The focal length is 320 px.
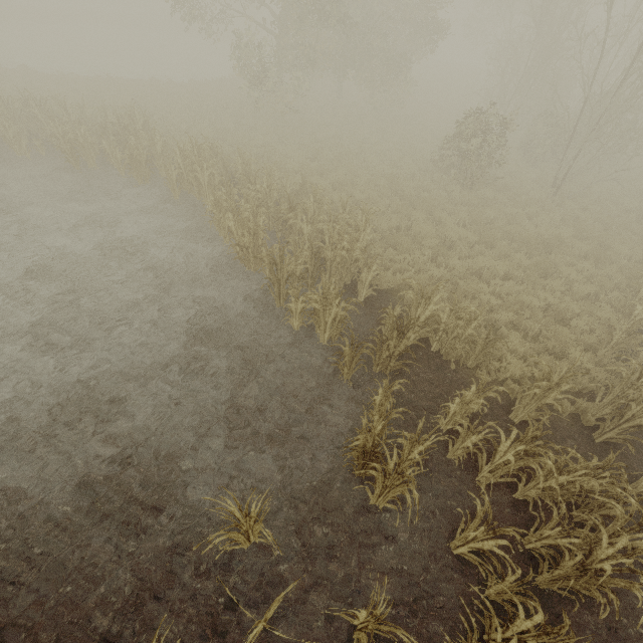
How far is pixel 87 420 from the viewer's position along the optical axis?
234 inches

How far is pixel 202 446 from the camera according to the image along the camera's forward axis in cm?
579

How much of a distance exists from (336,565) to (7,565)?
179 inches

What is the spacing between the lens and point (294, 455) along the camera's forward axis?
5820 mm

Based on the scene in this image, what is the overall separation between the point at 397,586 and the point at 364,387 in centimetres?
335

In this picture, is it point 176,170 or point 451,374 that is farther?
point 176,170

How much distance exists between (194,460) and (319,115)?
22654mm

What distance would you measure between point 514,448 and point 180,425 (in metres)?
5.70

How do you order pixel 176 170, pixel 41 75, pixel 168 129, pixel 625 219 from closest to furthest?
pixel 176 170, pixel 625 219, pixel 168 129, pixel 41 75

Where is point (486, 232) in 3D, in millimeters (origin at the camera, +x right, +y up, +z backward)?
(5904, 3176, -11484)

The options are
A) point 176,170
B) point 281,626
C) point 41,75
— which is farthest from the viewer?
point 41,75

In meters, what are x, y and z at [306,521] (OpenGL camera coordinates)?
(-0.23, -3.18, -5.10)

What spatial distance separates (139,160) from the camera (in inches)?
477

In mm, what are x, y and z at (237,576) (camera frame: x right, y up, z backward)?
(-1188, -3608, -4555)

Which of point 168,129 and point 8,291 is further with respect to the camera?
point 168,129

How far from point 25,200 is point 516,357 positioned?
52.4 feet

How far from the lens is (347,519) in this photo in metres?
5.17

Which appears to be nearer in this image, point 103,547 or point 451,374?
point 103,547

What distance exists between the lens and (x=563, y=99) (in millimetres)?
22250

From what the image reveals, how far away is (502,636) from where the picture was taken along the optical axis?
13.0 ft

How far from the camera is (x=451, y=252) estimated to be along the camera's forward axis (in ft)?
34.7

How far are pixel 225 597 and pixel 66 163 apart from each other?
16444mm

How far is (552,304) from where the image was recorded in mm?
9492
